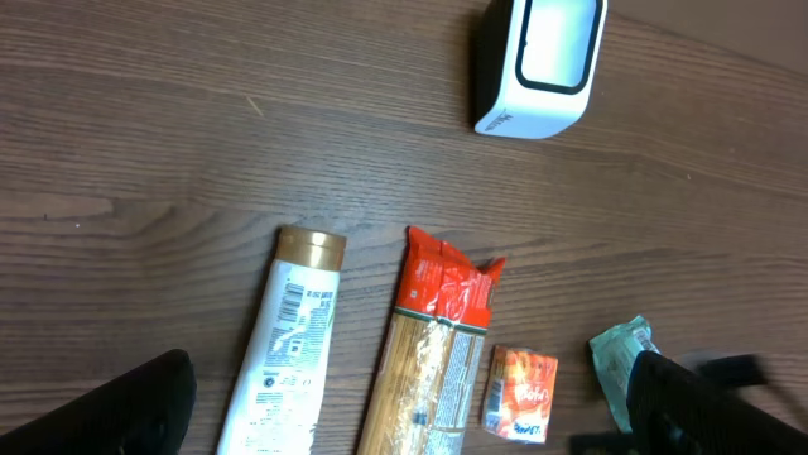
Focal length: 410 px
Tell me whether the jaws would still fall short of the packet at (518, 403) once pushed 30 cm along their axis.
No
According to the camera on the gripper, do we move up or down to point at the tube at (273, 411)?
Down
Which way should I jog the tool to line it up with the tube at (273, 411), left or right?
Left
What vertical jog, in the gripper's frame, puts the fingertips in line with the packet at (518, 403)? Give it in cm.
21.6 cm down
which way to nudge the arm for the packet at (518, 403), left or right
Right
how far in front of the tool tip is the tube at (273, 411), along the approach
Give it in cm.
12.9 cm
